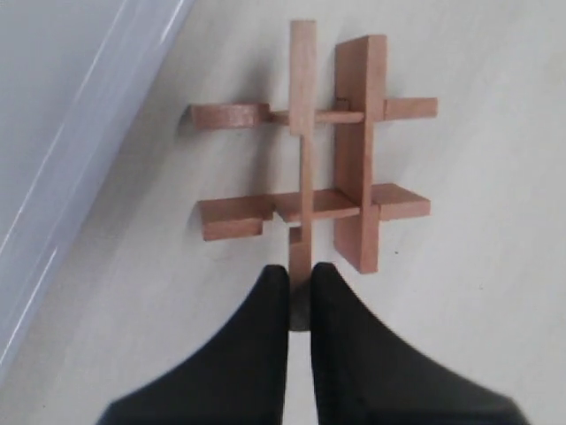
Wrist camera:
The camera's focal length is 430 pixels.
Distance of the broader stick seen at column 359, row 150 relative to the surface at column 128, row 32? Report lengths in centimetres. 7.7 centimetres.
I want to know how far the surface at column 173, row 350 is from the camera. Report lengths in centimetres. 16.1 centimetres.
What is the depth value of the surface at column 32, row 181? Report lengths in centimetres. 13.3 centimetres.
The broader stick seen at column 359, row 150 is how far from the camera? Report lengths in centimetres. 13.7 centimetres.
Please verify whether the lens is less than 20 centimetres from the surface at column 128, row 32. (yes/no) Yes.
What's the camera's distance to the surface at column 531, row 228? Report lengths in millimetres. 193 millimetres.
